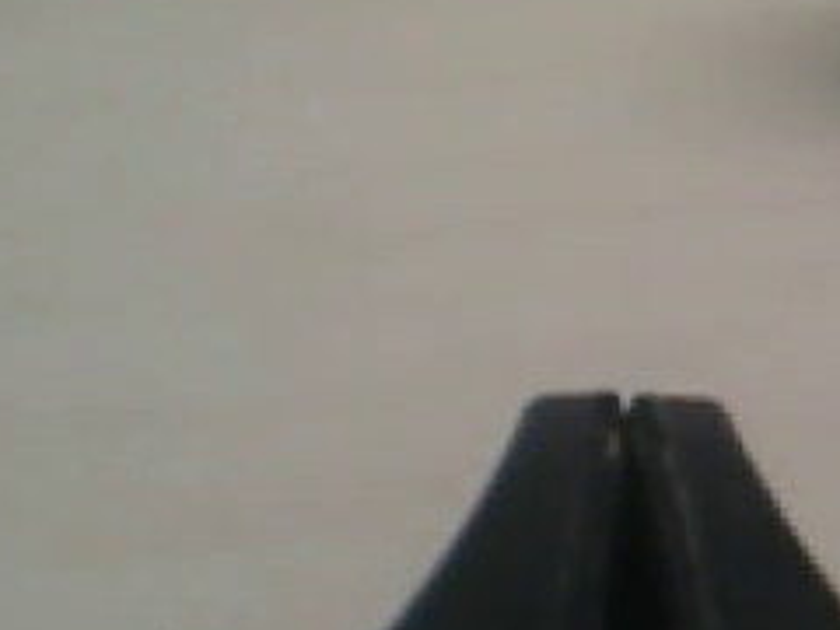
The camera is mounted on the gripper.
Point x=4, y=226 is 0mm above the work surface.
